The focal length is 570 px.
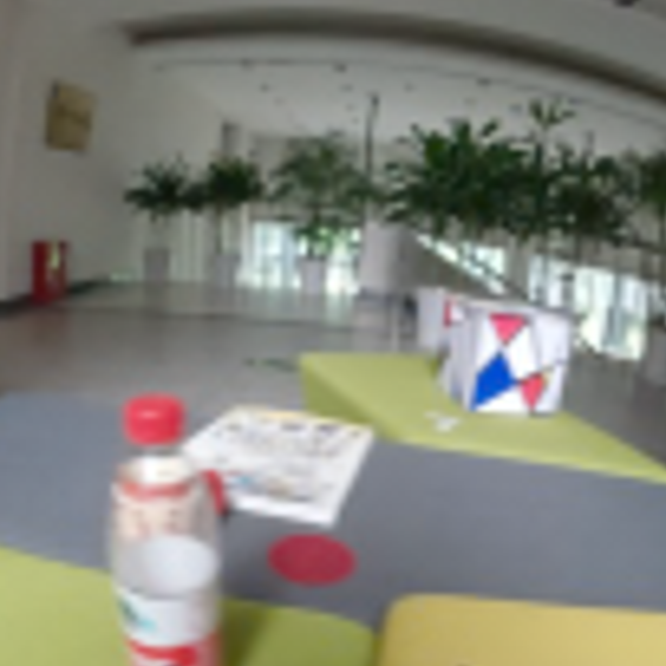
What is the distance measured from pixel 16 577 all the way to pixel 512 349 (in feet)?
3.17

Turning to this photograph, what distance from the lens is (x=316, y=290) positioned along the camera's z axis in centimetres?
632.2

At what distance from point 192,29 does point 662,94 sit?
16.817 feet

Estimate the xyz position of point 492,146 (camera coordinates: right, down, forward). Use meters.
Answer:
(1.085, -1.334, 3.720)

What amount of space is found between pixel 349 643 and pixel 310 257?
5.99m

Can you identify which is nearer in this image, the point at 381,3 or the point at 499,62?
the point at 381,3

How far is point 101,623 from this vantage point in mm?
413

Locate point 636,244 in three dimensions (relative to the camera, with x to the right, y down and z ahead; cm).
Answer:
(236.3, -81.2, 403.4)

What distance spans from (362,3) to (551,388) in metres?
4.63

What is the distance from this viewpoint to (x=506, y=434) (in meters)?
1.02

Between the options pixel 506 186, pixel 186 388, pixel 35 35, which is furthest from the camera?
pixel 35 35

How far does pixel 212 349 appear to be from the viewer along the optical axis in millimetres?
3462

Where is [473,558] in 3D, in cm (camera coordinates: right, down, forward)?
(15.9, 24.4, 58.8)

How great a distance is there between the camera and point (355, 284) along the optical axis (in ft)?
20.15

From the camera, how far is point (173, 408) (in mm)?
291

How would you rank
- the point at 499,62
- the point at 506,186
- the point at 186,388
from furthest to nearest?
the point at 499,62, the point at 506,186, the point at 186,388

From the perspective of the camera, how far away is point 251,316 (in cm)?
471.9

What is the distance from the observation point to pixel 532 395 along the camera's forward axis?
1150mm

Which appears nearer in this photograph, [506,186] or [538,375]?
[538,375]

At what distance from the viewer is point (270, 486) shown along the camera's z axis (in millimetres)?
694

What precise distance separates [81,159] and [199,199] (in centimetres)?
143.2

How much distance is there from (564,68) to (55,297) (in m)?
5.72

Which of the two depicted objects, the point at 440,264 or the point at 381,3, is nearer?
the point at 381,3
